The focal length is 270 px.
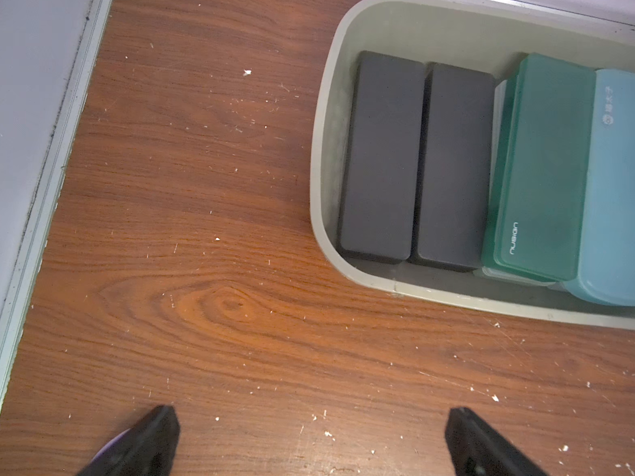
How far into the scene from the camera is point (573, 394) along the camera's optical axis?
0.275 metres

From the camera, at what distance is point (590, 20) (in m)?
0.374

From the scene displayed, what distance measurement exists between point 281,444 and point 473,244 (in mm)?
253

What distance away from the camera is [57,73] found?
0.308 meters

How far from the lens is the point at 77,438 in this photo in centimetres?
23.6

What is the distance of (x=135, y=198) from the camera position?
0.928 ft

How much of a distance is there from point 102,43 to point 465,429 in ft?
1.506

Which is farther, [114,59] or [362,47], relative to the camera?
[114,59]

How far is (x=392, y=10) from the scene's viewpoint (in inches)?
10.51

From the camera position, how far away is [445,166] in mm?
275

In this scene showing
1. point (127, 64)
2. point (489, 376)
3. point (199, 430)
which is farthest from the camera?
point (127, 64)

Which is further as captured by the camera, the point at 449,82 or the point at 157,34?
the point at 157,34

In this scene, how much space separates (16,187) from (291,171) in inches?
11.31

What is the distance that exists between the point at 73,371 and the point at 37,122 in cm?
25.2

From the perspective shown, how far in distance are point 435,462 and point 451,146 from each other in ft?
0.941

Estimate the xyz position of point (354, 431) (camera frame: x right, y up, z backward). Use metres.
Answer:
(0.035, -0.173, -0.253)

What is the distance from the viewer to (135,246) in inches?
10.75

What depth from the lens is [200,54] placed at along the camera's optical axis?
0.321m

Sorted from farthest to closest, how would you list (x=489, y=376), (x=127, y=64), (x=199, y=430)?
(x=127, y=64), (x=489, y=376), (x=199, y=430)

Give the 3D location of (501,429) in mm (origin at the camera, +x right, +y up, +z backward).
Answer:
(180, -176, -264)

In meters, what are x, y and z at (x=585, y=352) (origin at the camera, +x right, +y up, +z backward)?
(0.278, -0.111, -0.284)

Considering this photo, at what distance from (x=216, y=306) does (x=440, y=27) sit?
1.111ft
